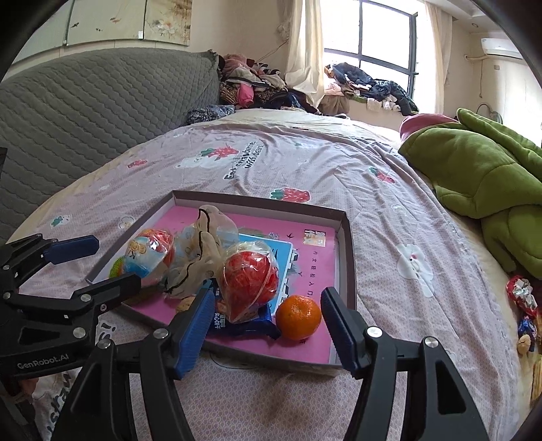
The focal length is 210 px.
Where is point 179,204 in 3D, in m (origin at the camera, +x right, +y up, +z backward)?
(-0.162, 0.060, -0.350)

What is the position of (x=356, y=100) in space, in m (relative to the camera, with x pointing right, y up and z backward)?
(1.092, 1.711, -2.030)

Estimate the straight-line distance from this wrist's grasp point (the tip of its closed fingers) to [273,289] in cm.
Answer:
2.4

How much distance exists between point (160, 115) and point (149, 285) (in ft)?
3.612

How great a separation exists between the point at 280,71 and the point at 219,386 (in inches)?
106.71

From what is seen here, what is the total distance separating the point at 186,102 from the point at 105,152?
2.254 ft

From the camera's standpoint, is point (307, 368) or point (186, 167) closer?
point (307, 368)

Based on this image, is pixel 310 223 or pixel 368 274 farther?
pixel 310 223

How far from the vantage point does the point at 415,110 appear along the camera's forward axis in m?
1.882

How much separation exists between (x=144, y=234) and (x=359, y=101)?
9.182 ft

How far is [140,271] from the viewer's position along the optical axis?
0.548ft

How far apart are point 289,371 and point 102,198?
1.691ft

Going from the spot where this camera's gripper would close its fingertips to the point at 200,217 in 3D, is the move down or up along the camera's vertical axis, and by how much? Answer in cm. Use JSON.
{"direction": "up", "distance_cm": 6.0}

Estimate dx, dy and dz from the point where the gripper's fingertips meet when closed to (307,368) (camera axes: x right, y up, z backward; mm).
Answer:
(28, -65, -8)

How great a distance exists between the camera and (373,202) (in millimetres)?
371

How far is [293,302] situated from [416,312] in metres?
0.152

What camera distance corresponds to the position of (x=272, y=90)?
1.559 meters

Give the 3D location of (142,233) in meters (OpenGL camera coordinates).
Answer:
(-0.130, 0.004, -0.186)

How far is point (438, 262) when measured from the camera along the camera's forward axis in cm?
24.4

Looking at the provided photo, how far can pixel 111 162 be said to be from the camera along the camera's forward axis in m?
0.587

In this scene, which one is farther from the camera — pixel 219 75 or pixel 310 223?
pixel 219 75

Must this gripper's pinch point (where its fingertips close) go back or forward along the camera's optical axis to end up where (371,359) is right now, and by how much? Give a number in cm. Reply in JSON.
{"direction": "back", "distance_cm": 6.8}

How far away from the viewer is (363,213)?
343 millimetres

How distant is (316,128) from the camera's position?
906mm

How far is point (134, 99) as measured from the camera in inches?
26.56

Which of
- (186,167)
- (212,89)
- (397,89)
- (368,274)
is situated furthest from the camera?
(397,89)

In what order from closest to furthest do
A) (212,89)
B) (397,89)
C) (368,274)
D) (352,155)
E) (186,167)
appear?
1. (368,274)
2. (186,167)
3. (352,155)
4. (212,89)
5. (397,89)
